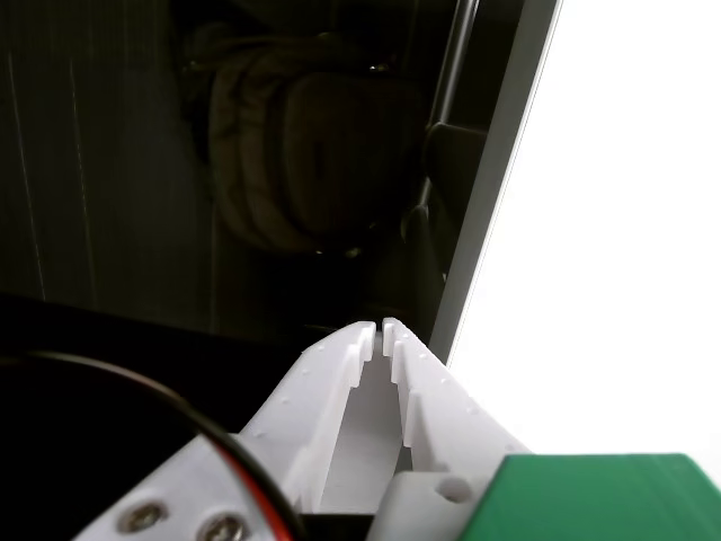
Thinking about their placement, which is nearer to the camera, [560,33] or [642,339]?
[560,33]

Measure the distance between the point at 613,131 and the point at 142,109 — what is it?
0.897 metres

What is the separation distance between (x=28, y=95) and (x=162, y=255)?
412 millimetres

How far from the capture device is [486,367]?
0.131 metres

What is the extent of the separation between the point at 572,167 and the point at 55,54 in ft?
3.317

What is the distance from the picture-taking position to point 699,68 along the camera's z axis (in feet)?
0.313

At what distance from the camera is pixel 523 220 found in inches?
4.39

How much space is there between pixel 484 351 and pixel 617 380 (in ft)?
0.149

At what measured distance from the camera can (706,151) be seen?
10.2 cm

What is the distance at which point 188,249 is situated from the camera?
89.1 cm

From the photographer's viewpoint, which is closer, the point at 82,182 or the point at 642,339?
the point at 642,339

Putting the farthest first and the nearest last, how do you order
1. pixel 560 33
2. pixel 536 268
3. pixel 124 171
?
pixel 124 171 > pixel 536 268 > pixel 560 33

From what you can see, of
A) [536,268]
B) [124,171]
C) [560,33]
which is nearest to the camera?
[560,33]

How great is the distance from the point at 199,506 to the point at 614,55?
0.131 meters

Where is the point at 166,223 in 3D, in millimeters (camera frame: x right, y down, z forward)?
(-428, -116, 873)

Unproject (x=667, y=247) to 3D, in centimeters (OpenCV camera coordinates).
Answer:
(8.9, -0.8, 11.2)

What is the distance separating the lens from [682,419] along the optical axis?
0.438ft

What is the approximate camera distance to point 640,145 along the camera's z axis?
4.05 inches

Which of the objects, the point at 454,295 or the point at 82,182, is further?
the point at 82,182

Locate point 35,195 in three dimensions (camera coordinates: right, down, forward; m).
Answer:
(-0.724, -0.180, 0.872)

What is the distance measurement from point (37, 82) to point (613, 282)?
3.484 ft

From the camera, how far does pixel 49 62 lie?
765mm

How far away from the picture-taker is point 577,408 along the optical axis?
13.4 cm
